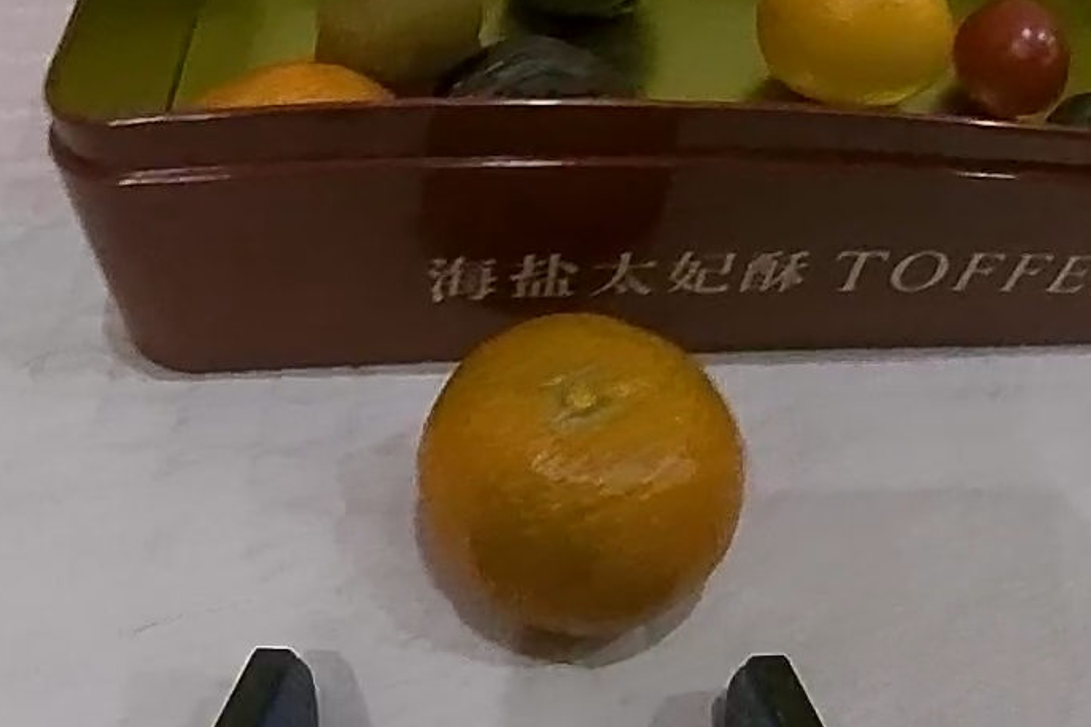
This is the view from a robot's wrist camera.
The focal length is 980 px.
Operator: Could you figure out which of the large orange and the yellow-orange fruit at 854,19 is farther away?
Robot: The yellow-orange fruit.
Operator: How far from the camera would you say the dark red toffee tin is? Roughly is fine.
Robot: 138 mm or so.
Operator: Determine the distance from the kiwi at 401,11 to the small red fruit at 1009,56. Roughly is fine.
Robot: About 132 mm.
